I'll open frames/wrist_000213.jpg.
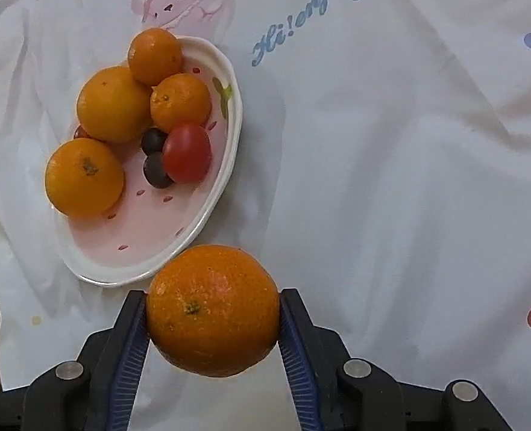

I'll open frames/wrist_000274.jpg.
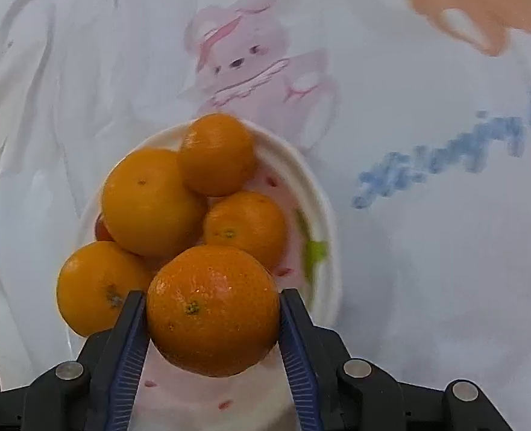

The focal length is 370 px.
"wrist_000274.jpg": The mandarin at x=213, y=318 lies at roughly 98 mm from the camera.
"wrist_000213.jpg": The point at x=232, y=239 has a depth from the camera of 221 mm.
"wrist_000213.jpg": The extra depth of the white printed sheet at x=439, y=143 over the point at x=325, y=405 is 97 mm.
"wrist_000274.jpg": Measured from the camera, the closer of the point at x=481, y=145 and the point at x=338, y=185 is the point at x=481, y=145.
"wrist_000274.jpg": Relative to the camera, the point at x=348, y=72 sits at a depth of 189 mm.
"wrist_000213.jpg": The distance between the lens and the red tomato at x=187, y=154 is 228 mm.
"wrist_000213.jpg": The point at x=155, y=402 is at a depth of 215 mm.
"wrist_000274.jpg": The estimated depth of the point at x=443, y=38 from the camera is 161 mm.
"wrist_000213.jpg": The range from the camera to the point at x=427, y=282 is 155 mm.
